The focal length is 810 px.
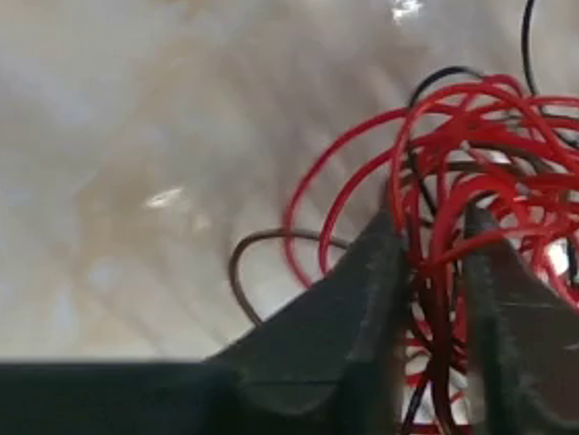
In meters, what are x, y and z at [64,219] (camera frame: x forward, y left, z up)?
(0.162, 0.041, 0.000)

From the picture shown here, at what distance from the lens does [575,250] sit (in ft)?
0.668

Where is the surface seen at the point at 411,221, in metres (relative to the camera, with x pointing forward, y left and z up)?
(0.143, -0.022, -0.001)

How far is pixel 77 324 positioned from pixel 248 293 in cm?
3.5

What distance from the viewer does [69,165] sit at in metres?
0.158

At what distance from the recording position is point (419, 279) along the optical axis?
0.424 ft

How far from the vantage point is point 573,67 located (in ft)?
0.628

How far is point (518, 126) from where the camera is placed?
0.166m

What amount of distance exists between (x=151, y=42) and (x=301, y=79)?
0.103ft

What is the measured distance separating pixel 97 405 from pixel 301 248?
0.485 feet

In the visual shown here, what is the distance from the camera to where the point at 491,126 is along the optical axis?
0.508 feet

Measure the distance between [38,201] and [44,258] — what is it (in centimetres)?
1.2

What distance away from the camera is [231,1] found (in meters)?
0.155

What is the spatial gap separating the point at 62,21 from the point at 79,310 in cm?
5.8

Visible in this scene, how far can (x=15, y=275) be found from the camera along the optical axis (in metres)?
0.163

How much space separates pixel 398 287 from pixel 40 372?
0.273 feet

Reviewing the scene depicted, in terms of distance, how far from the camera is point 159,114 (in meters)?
0.160

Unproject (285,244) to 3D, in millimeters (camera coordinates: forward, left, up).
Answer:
(182, 0, -6)
